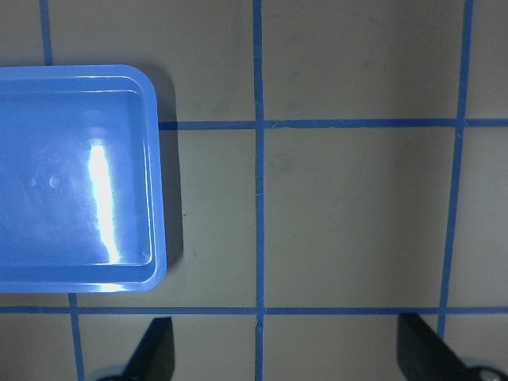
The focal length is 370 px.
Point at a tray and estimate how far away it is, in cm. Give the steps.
Location: (82, 216)
Opposite edges: (82, 66), (82, 291)
Span in the image = 291 - 66 = 225 px
Actual span ≈ 26.7 cm
Depth = focal length * actual span / span in the image = 370 * 26.7 / 225 = 43.9 cm
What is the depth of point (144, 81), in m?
0.402
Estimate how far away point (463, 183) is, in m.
0.450
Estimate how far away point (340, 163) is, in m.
0.448
